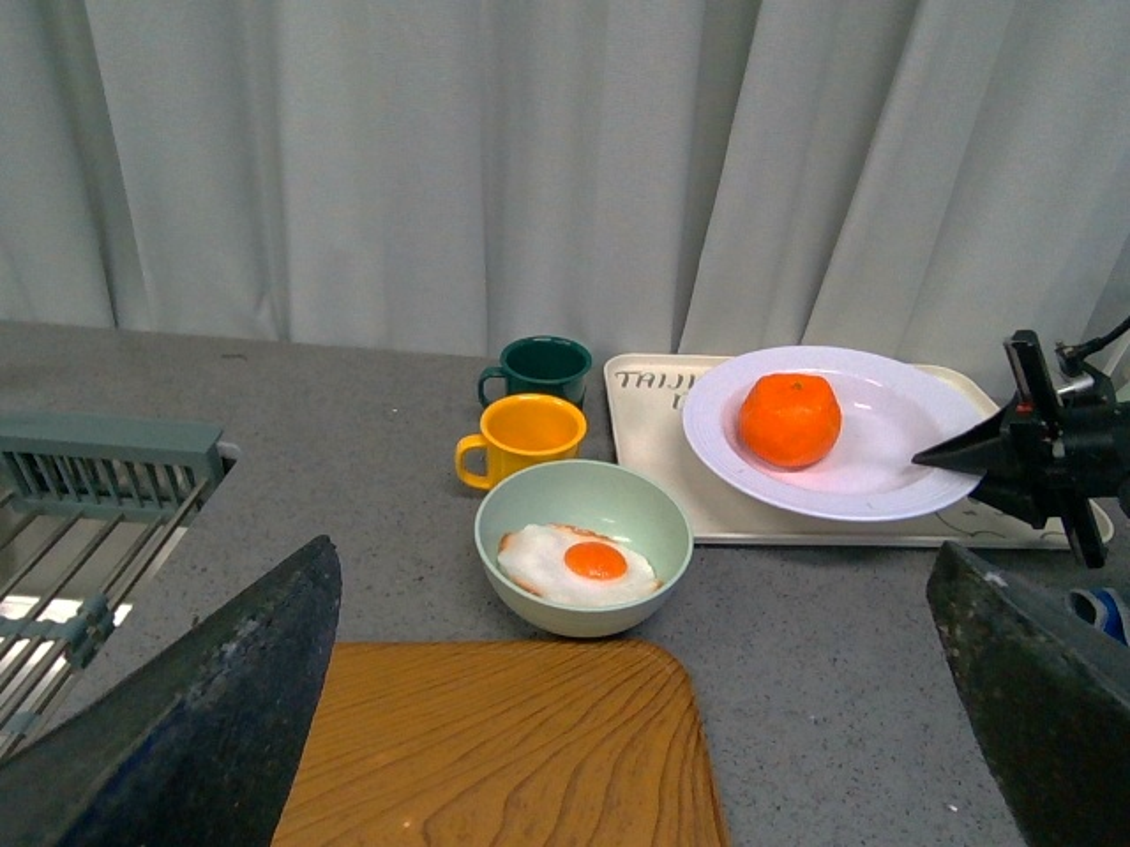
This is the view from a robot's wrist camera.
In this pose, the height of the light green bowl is 54mm.
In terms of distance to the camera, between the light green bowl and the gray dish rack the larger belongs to the gray dish rack.
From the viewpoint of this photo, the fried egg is 446mm away.
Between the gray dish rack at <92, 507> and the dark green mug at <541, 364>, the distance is 404mm.
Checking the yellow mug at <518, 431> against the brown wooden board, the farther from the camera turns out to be the yellow mug.
